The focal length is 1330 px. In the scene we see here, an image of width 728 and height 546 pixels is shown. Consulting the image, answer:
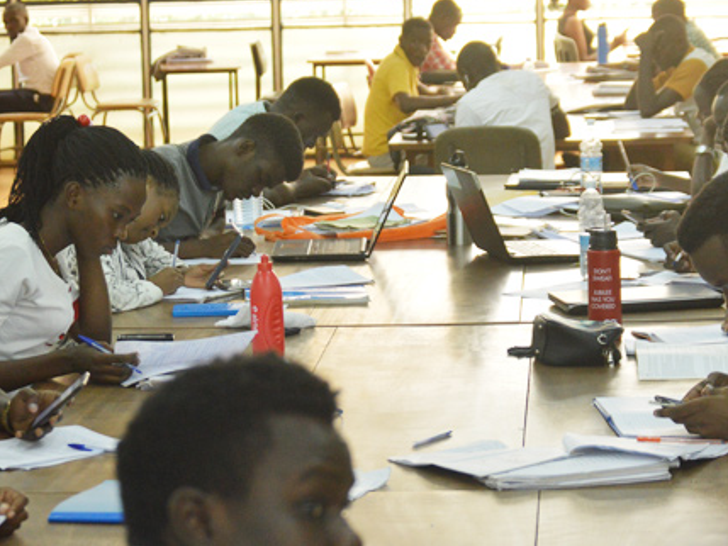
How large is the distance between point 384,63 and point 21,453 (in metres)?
5.85

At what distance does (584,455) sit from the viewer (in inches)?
77.4

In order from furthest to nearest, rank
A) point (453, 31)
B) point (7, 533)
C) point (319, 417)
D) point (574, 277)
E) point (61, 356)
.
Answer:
1. point (453, 31)
2. point (574, 277)
3. point (61, 356)
4. point (7, 533)
5. point (319, 417)

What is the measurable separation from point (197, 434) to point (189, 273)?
237cm

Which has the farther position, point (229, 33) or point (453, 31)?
point (229, 33)

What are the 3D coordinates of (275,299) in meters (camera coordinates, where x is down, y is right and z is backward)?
(0.05, -0.17, -2.52)

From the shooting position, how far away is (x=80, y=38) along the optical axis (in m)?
11.4

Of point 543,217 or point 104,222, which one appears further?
point 543,217

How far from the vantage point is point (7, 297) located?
2.57 m

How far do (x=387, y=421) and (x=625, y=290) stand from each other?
42.6 inches

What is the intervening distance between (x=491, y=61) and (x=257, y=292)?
5046 millimetres

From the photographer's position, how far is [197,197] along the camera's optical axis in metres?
4.16

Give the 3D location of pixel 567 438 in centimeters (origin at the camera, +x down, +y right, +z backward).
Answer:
(25, 30, -200)

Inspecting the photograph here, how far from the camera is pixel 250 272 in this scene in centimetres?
354

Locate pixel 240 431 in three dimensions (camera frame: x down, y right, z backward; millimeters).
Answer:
(130, -102, -1095)

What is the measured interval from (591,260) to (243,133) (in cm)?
169

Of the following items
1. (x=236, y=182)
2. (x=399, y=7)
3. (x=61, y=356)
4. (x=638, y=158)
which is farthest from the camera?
(x=399, y=7)

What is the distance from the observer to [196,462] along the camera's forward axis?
3.54ft

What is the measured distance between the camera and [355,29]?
37.3 feet

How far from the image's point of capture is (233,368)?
1141 millimetres

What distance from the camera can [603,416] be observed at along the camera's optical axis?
7.19ft

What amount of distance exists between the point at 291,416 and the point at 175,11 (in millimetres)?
10670

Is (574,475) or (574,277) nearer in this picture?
(574,475)
